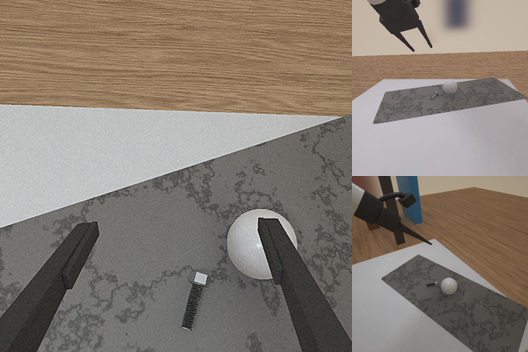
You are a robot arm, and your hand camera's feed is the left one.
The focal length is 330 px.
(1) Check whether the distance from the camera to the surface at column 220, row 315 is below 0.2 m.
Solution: Nope.
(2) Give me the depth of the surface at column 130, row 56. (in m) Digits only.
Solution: 1.289
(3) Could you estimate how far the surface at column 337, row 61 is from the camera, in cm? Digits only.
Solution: 139.1
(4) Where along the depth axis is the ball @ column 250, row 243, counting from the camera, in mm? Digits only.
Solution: 286
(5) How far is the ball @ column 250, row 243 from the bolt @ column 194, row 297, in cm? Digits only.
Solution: 7.6
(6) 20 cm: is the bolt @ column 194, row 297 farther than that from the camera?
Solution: Yep.
